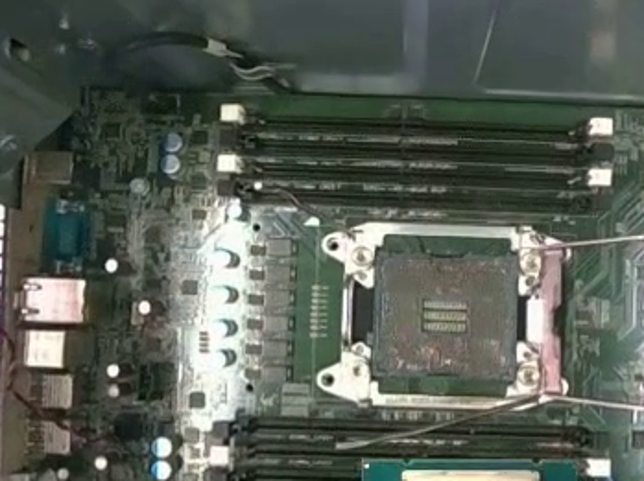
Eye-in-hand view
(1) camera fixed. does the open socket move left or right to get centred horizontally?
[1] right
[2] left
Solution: 2
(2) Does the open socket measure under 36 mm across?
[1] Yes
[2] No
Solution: 2
